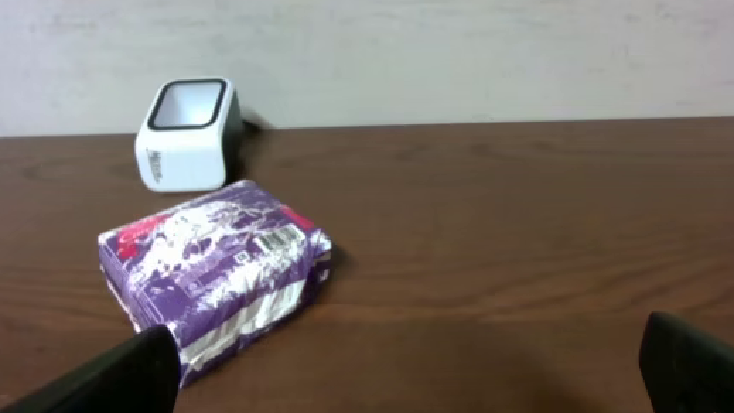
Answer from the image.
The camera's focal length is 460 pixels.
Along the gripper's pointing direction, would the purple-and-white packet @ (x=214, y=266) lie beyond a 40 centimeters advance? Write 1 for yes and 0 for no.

0

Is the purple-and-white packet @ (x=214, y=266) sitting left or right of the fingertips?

left

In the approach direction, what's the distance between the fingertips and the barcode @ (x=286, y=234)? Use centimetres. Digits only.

20.0

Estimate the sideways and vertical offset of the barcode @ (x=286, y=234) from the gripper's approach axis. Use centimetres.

left 7.9, then down 8.3

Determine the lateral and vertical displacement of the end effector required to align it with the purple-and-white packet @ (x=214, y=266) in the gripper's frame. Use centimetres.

left 11.5, then down 8.6

